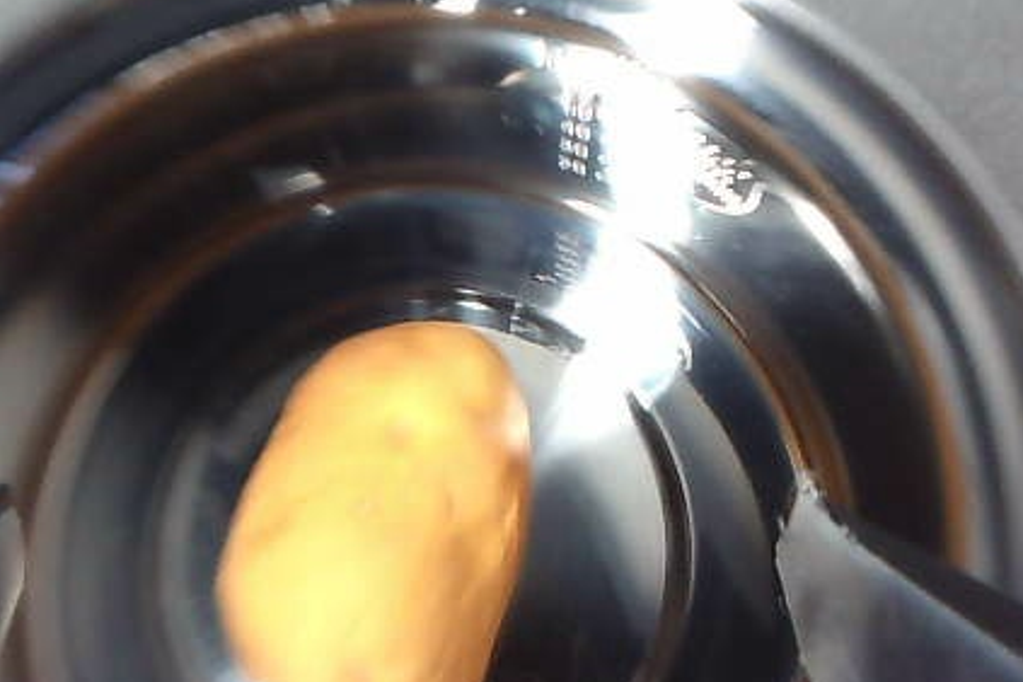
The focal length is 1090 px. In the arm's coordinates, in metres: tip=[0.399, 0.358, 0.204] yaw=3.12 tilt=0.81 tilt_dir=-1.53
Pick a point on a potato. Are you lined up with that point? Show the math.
Potato: pixel (376, 540)
Going straight down, the gripper lands at: (422, 615)
Error right in the image: about -0.009 m
Error up in the image: about 0.013 m
Image right, in the arm's axes = (cos(yaw), sin(yaw)) = (cos(3.12), sin(3.12)) = (-1.000, 0.022)
Image up, in the arm's axes = (-sin(yaw), cos(yaw)) = (-0.022, -1.000)
Move = error right * image right + error up * image up = -0.009 * (-1.000, 0.022) + 0.013 * (-0.022, -1.000) = (0.009, -0.013) m
Goal = tip + move = (0.399, 0.358) + (0.009, -0.013) = (0.408, 0.345) m
Distance to move = sqrt(0.009^2 + (-0.013)^2) = 0.016 m
Lined up (within 0.02 m)? 0.016 < 0.02, so yes
